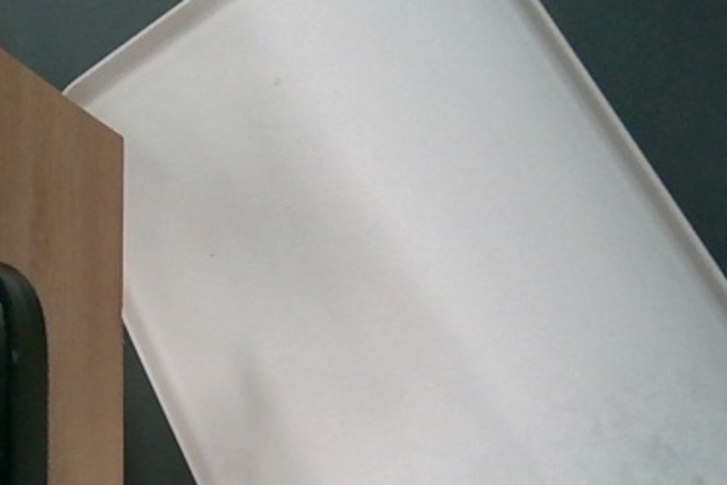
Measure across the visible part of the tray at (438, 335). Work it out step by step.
True size ≈ 27.3 cm
Edge pixels: (190, 464), (646, 160)
Size in pixels = √((646 − 190)² + (464 − 160)²) = 548 px
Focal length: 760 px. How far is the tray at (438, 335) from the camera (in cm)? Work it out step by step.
Distance = focal length × true size ÷ size in pixels = 760 × 27.3 ÷ 548 = 37.9 cm
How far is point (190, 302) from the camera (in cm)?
42.4
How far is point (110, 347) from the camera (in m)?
0.242
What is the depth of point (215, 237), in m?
0.422
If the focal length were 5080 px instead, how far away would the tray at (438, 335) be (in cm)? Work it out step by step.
Distance = focal length × true size ÷ size in pixels = 5080 × 27.3 ÷ 548 = 253.1 cm
